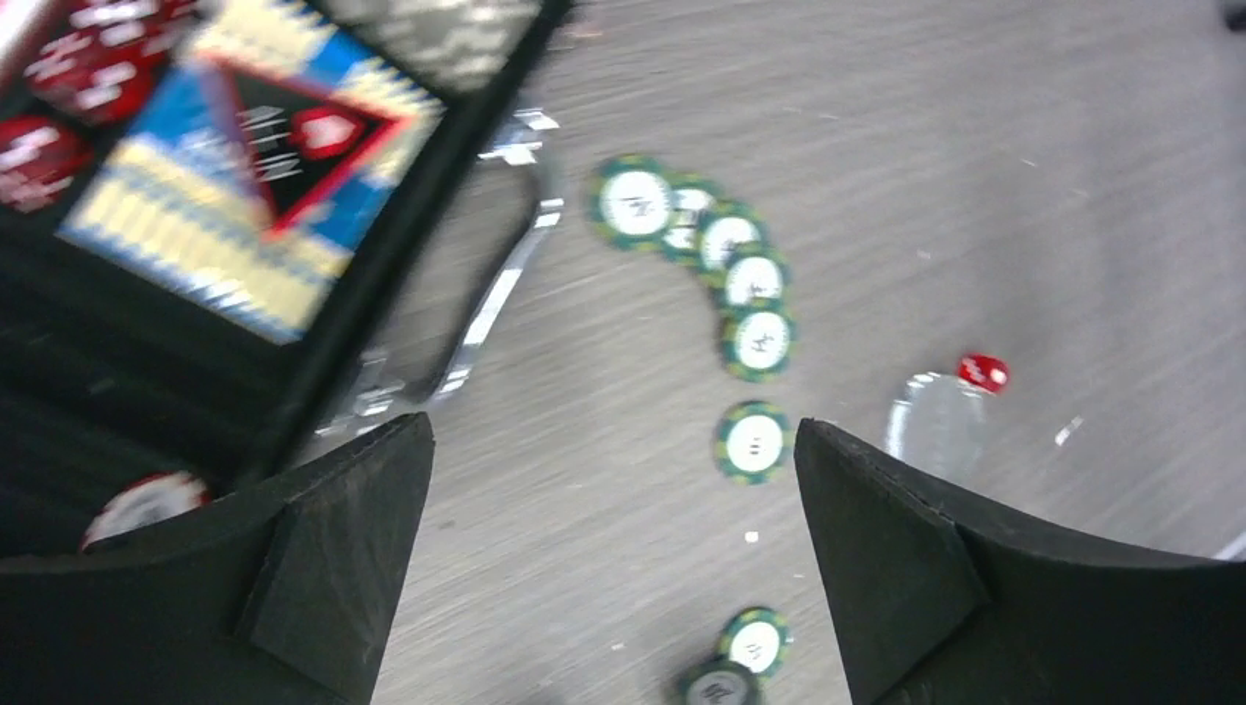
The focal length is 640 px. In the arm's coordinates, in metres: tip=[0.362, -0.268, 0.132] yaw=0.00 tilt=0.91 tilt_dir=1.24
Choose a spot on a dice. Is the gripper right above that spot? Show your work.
Dice: at (44, 153)
Spot straight below the gripper: (502, 392)
Gap right in the image ≈ -0.134 m
Gap up in the image ≈ 0.074 m
Image right, in the arm's axes = (cos(yaw), sin(yaw)) = (cos(0.00), sin(0.00)) = (1.000, 0.000)
Image up, in the arm's axes = (-sin(yaw), cos(yaw)) = (0.000, 1.000)
Move = gap right × image right + gap up × image up = -0.134 × (1.000, 0.000) + 0.074 × (0.000, 1.000) = (-0.134, 0.074) m
Goal = tip + move = (0.362, -0.268) + (-0.134, 0.074) = (0.228, -0.194) m
Length of the move = √((-0.134)² + 0.074²) = 0.153 m
Lined up (within 0.02 m)? 0.153 ≥ 0.02, so no
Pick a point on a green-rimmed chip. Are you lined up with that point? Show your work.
Green-rimmed chip: at (629, 191)
Spot straight below the gripper: (502, 392)
Gap right in the image ≈ 0.051 m
Gap up in the image ≈ 0.083 m
Image right, in the arm's axes = (cos(yaw), sin(yaw)) = (cos(0.00), sin(0.00)) = (1.000, 0.000)
Image up, in the arm's axes = (-sin(yaw), cos(yaw)) = (0.000, 1.000)
Move = gap right × image right + gap up × image up = 0.051 × (1.000, 0.000) + 0.083 × (0.000, 1.000) = (0.051, 0.083) m
Goal = tip + move = (0.362, -0.268) + (0.051, 0.083) = (0.413, -0.185) m
Length of the move = √(0.051² + 0.083²) = 0.097 m
Lined up (within 0.02 m)? 0.097 ≥ 0.02, so no
